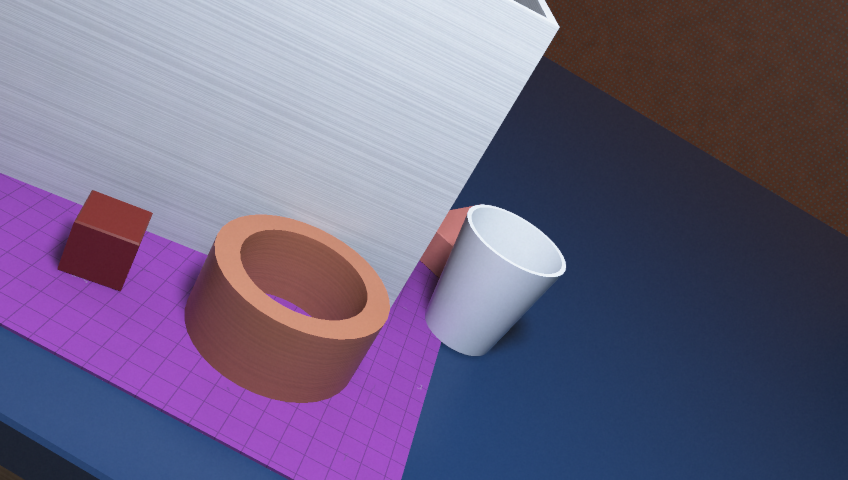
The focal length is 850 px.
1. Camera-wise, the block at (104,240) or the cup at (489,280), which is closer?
block
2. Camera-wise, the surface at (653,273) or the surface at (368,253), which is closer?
surface at (368,253)
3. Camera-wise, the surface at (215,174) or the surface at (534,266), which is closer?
surface at (215,174)
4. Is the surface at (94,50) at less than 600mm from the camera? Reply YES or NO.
YES
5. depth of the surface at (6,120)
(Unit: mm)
476
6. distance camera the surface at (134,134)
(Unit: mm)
482
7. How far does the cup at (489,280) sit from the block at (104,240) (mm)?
229
